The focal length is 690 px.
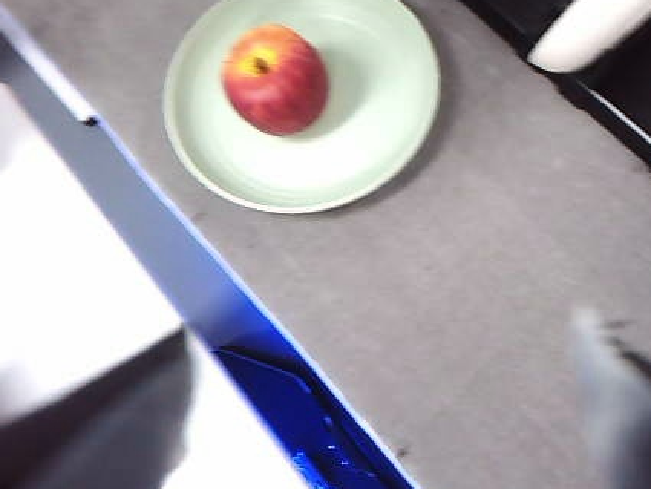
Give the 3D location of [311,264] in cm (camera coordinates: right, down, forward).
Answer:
(-0.9, 1.4, 48.7)

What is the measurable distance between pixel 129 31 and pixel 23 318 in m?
0.237

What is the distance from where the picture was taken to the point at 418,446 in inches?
17.24

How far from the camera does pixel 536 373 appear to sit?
0.440 metres

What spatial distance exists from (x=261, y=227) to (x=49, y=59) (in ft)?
0.757

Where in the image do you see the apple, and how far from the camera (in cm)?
(276, 78), 46.0 cm

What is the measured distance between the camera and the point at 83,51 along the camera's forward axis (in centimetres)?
56.9

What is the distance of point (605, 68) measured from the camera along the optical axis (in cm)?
45.6

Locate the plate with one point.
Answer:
(382,75)

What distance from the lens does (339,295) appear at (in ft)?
1.564

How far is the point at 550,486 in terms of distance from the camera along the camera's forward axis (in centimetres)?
41.9

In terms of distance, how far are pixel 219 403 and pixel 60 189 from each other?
20.5cm

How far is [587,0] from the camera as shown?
0.344 meters

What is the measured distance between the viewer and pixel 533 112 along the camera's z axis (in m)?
0.496

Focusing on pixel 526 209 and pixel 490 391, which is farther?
pixel 526 209

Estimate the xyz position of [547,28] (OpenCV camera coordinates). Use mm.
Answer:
(159, -155, 478)

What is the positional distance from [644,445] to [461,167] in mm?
403

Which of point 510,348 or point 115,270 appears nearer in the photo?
point 510,348

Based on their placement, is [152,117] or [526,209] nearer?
[526,209]
